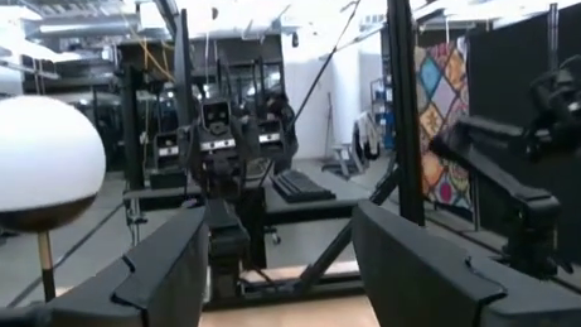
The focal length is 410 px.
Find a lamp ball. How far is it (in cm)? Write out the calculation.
Pixel: (29, 159)
Edge pixels: (29, 96), (29, 231)
Size in pixels = 231 - 96 = 135 px
Actual size: about 19.0 cm
Depth = focal length * actual size / size in pixels = 410 * 19.0 / 135 = 57.7 cm
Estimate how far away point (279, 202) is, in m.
1.317
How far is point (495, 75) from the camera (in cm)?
327.2
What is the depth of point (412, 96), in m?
0.747
